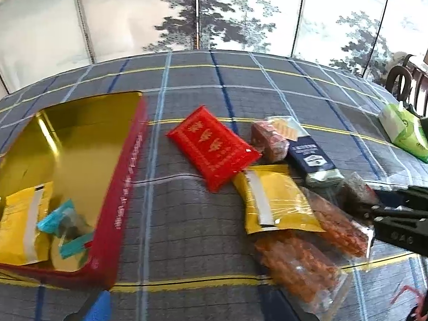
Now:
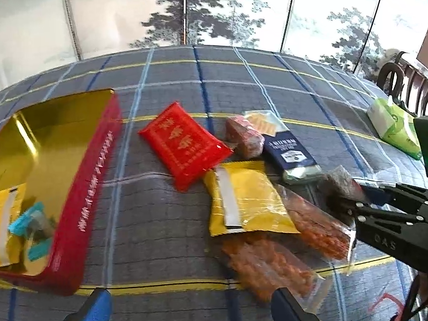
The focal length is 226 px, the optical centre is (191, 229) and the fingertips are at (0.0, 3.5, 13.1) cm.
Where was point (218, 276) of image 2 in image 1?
[253, 272]
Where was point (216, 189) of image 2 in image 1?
[248, 190]
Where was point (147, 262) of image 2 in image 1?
[183, 259]
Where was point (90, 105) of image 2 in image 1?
[111, 107]
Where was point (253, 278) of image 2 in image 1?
[285, 273]
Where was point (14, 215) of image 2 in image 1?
[42, 213]
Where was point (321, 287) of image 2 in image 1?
[345, 282]
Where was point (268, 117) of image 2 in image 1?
[289, 122]
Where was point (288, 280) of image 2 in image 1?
[316, 275]
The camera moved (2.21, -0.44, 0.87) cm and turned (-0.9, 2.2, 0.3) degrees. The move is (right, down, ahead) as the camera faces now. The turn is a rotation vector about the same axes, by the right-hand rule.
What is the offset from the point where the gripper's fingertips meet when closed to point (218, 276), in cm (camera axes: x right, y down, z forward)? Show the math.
In image 1: (253, 272)
Lens distortion: small
Without the rotation = (253, 272) rotated by (0.9, -2.2, -0.3) degrees = (244, 268)
Shift in x = 244 − 218 = 26 px
Pixels from centre = 244 − 191 = 53 px
Depth = (focal length × move right − pixels from centre × move ahead) / shift = (226 × 2.21 − 53 × 0.87) / 26 = (499.46 − 46.11) / 26 = 453.35 / 26 = 17.4 cm
Right of the camera = (x − centre x) × depth / focal length = (218 − 191) × 17.4 / 226 = 2.1 cm
Down from the camera = (y − centre y) × depth / focal length = (276 − 229) × 17.4 / 226 = 3.6 cm
From the fingertips = (right, down, depth) − fingertips = (2.1, 3.6, 17.4) − (0.0, 3.5, 13.1) = (2.1, 0.1, 4.3) cm
Between the fingers? no
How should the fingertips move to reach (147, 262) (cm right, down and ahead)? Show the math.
In image 1: (183, 259)
Lens distortion: small
Without the rotation = (183, 259) rotated by (0.9, -2.2, -0.3) degrees = (174, 256)
Shift in x = 174 − 147 = 27 px
Pixels from centre = 174 − 191 = -17 px
Depth = (focal length × move right − pixels from centre × move ahead) / shift = (226 × 2.21 − (-17) × 0.87) / 27 = (499.46 − (-14.79)) / 27 = 514.25 / 27 = 19.0 cm
Right of the camera = (x − centre x) × depth / focal length = (147 − 191) × 19.0 / 226 = -3.7 cm
Down from the camera = (y − centre y) × depth / focal length = (262 − 229) × 19.0 / 226 = 2.8 cm
From the fingertips = (right, down, depth) − fingertips = (-3.7, 2.8, 19.0) − (0.0, 3.5, 13.1) = (-3.7, -0.7, 5.9) cm
Between the fingers? no
